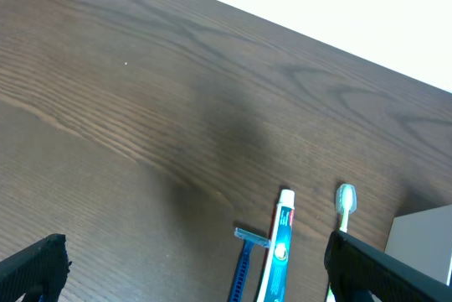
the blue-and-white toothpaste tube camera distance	0.321 m
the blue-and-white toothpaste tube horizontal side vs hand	Right
